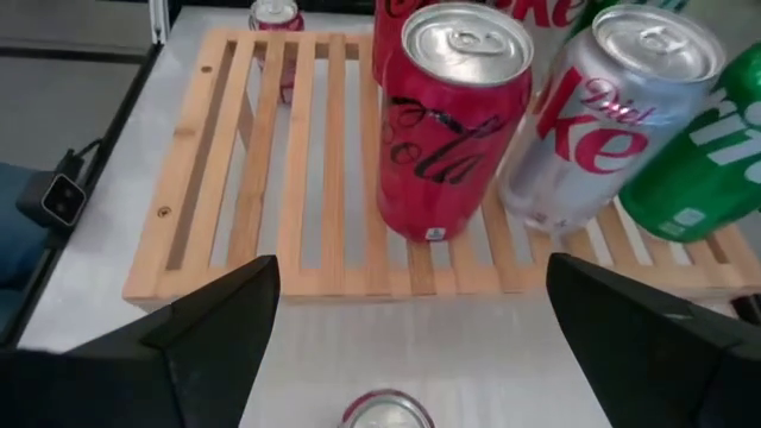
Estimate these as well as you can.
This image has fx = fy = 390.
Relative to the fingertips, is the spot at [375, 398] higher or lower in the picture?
lower
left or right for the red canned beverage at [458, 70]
right
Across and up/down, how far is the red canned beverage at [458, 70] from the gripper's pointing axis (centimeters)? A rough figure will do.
2 cm to the right, then 5 cm up
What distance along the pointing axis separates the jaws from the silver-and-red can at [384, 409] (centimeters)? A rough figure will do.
8 cm
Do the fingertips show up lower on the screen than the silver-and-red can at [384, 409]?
no
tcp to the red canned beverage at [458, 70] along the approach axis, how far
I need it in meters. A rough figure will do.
0.06 m
